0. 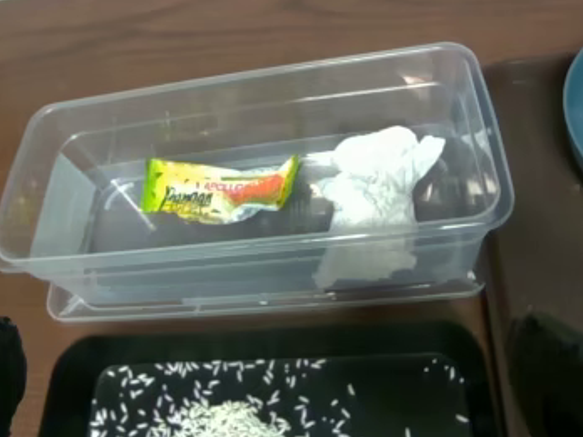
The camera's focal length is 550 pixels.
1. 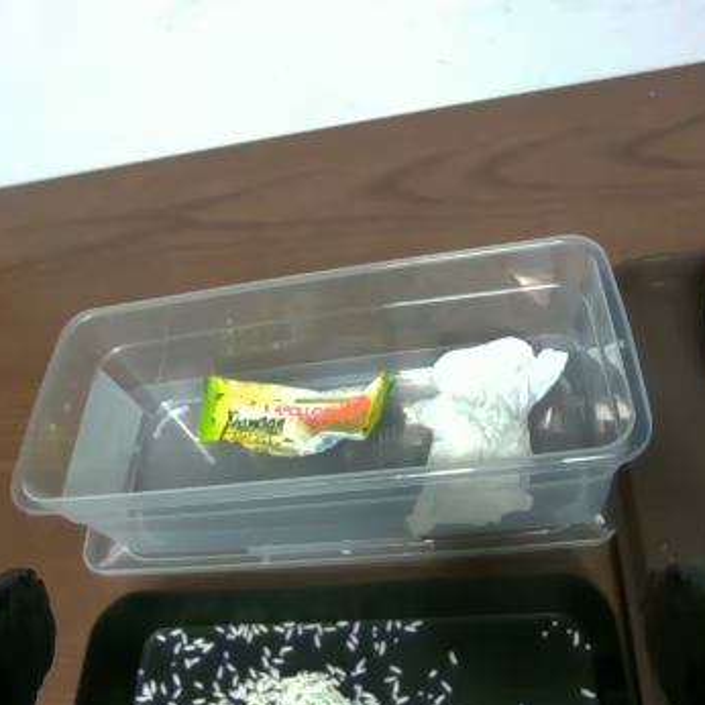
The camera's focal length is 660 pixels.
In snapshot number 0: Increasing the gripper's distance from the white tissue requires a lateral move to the left.
